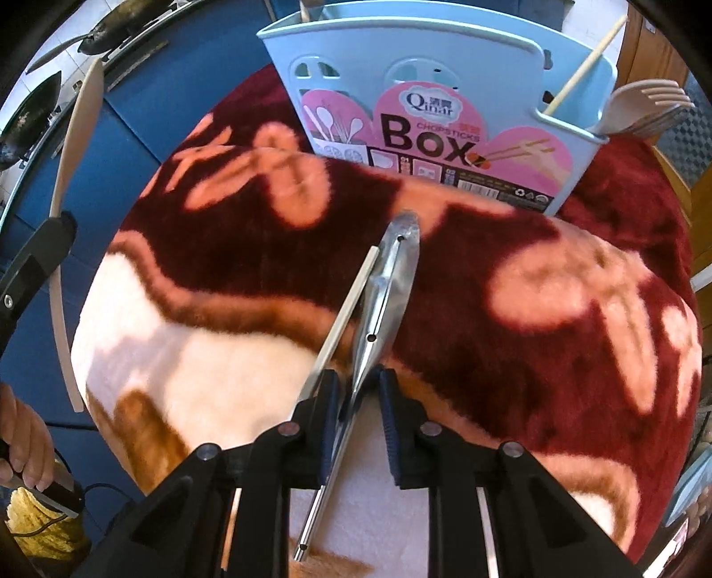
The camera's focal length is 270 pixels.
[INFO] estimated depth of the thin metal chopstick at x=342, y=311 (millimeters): 131
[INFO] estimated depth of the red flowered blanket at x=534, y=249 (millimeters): 127
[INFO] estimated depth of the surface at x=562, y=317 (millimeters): 113
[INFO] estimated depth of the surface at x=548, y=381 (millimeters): 106
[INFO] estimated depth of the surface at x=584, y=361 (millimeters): 104
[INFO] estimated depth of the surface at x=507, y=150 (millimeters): 108
